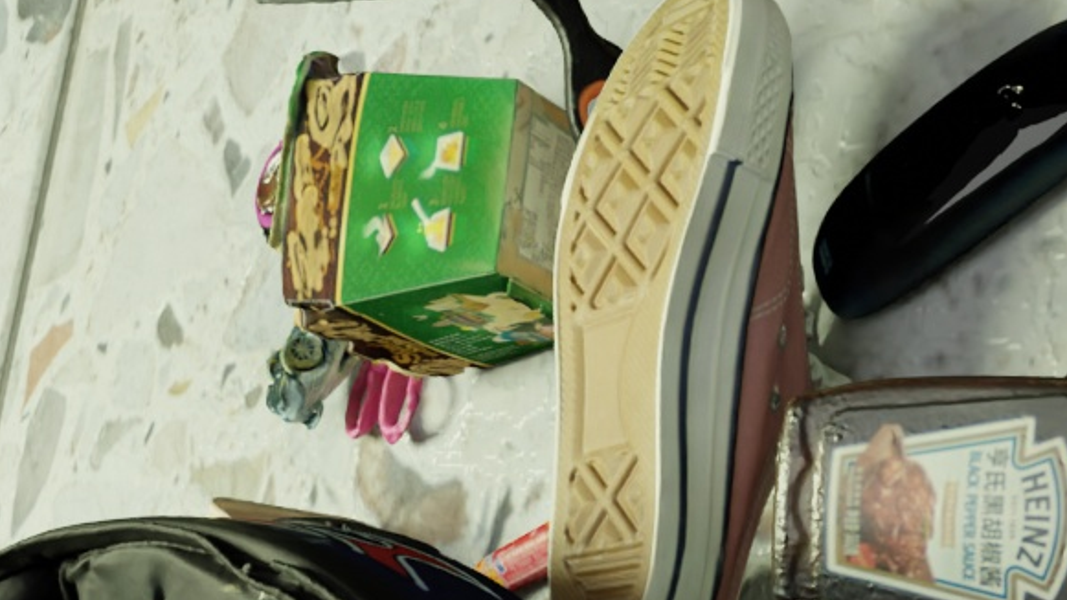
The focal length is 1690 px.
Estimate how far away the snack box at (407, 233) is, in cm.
69.1
